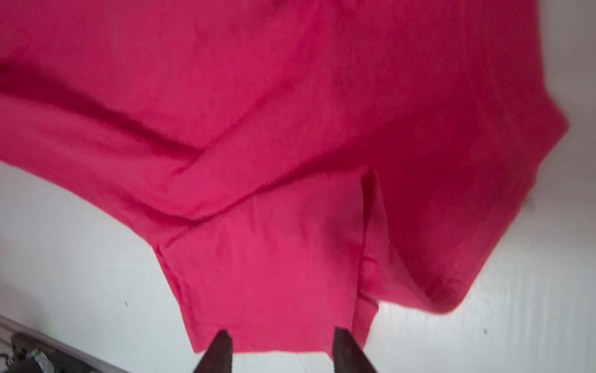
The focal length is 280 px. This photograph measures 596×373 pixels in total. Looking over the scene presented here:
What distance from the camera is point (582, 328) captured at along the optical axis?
0.14m

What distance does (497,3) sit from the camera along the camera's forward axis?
0.13 metres

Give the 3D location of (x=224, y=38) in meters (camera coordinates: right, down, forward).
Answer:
(-0.048, -0.090, 0.177)

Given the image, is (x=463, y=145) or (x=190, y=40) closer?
(x=463, y=145)

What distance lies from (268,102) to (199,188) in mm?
81

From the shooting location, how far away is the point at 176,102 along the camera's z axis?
8.07 inches

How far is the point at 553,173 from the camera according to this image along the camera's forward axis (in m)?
0.14

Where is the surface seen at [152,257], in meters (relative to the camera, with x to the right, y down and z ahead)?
(-0.140, 0.064, 0.256)

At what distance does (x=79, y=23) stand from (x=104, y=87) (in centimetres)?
6.1

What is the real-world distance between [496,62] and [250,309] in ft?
0.68

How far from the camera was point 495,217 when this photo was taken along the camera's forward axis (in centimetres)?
14.6

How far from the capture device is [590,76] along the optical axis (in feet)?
0.42

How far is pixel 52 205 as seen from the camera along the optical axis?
1.056ft

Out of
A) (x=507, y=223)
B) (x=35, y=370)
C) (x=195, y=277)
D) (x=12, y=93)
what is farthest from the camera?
(x=35, y=370)

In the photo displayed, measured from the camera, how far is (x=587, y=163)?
133 mm

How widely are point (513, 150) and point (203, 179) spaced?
185mm

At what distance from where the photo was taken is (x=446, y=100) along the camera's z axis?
147mm

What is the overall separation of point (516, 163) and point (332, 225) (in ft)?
0.31

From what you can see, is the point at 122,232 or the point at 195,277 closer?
the point at 195,277

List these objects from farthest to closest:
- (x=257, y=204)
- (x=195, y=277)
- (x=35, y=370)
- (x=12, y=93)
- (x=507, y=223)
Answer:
(x=35, y=370)
(x=12, y=93)
(x=195, y=277)
(x=257, y=204)
(x=507, y=223)

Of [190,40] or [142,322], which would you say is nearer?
[190,40]

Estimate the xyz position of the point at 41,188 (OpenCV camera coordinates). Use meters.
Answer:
(-0.323, 0.003, 0.327)

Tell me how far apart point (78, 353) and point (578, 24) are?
534 mm
